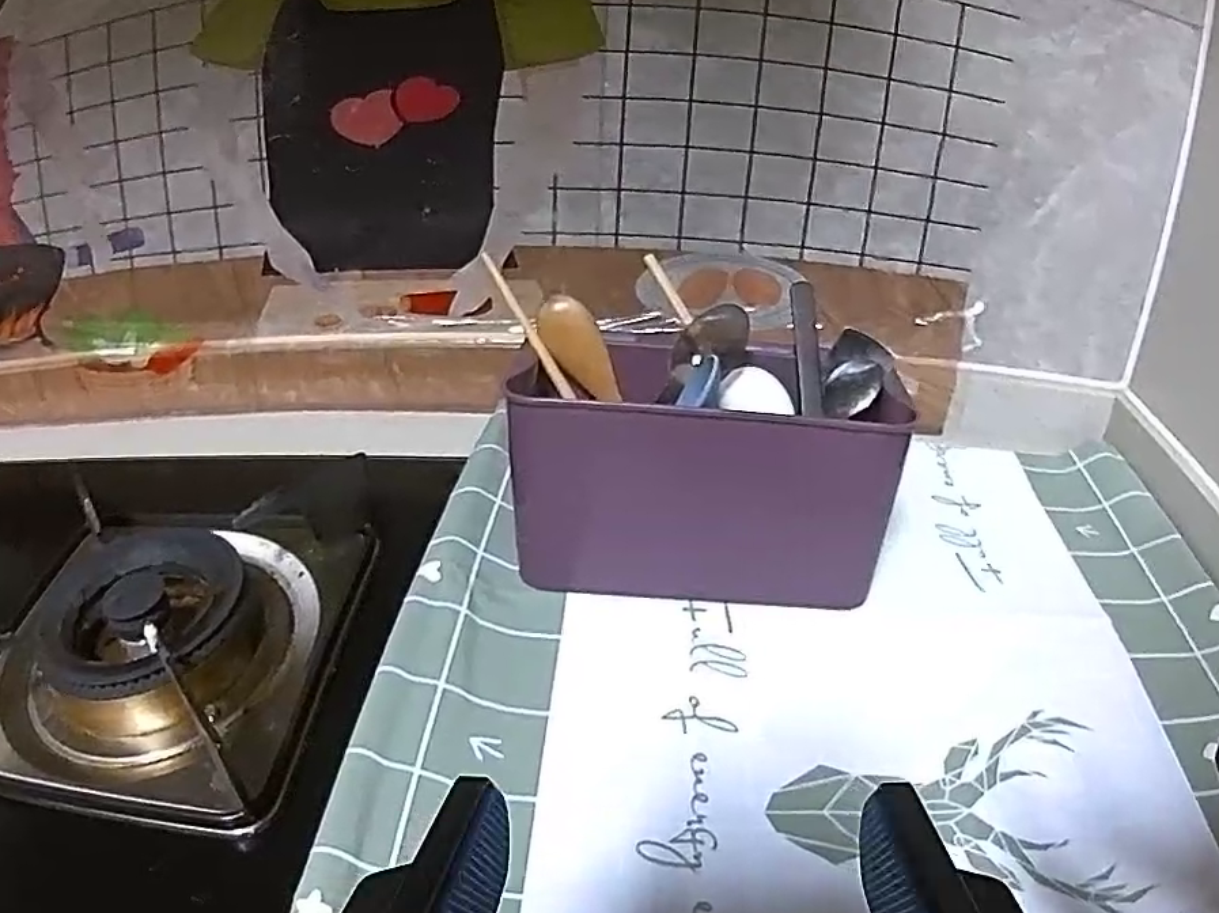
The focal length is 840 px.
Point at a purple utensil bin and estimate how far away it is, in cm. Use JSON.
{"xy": [635, 496], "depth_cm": 38.2}
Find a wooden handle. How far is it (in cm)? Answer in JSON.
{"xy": [544, 355], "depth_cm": 40.2}
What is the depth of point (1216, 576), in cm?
43.6
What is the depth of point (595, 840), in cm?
30.5
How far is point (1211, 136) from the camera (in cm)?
41.9
